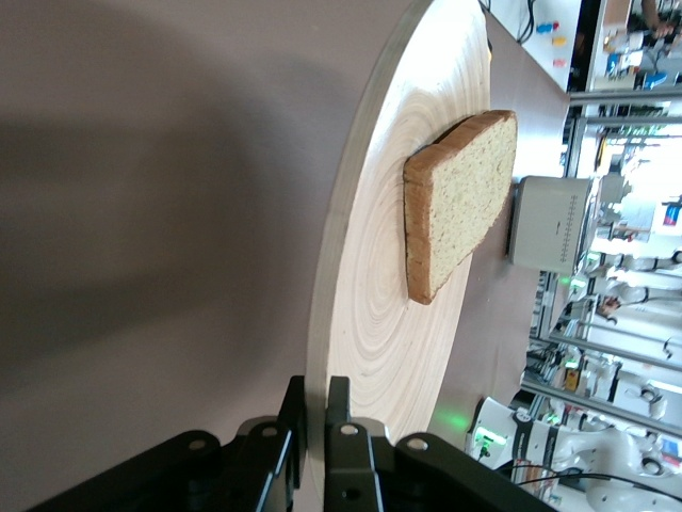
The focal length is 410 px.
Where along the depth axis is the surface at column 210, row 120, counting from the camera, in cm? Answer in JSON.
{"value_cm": 30.1}
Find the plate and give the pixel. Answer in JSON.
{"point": [373, 288]}
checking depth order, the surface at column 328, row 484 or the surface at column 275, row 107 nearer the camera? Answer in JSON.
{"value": "surface at column 328, row 484"}
